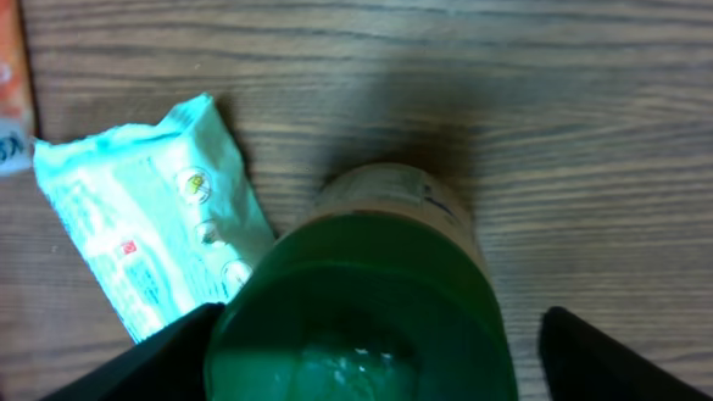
can u tell if the green packet at (x=144, y=185) is left or right of gripper
left

In the eye-in-hand camera, how far vertically is the green packet at (x=144, y=185) from the gripper's approach line in inches?
up 0.5 in

Compute the displacement from the fingertips to the round container at (x=361, y=319) in the end-effector frame. Report lengths in inches.
left 0.2 in, up 0.7 in and back 0.7 in

In gripper-forward terms, how far away is the green packet at (x=144, y=185) from the tips in inches?
about 1.9 in

